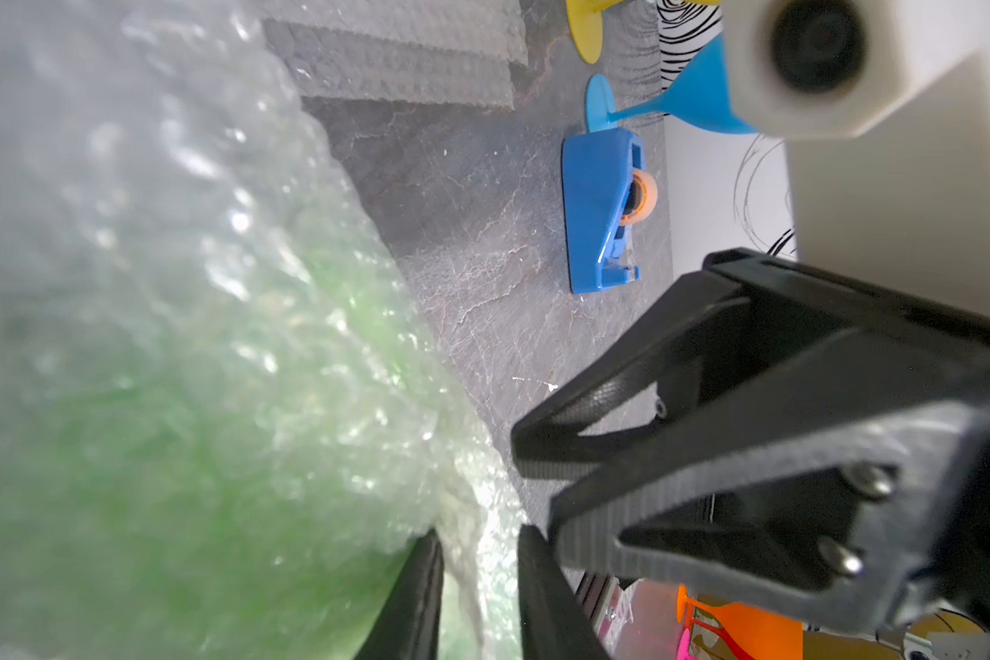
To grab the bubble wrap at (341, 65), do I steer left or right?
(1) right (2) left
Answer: 2
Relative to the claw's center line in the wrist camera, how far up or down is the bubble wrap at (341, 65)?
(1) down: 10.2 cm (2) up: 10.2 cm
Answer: 2
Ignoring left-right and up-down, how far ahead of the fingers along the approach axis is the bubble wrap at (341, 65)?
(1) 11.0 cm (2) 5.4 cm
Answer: 1
